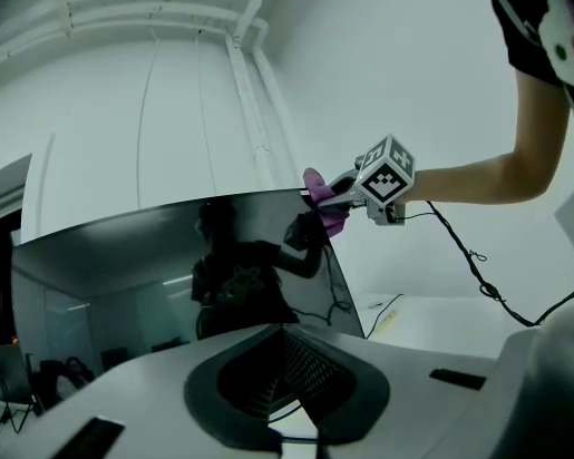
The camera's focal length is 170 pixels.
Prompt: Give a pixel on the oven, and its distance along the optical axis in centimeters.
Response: Oven not visible.

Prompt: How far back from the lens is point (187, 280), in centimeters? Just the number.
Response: 21.7

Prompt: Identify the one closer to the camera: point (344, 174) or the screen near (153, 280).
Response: screen near (153, 280)

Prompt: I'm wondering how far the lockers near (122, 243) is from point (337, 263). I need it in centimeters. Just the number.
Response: No lockers in view.

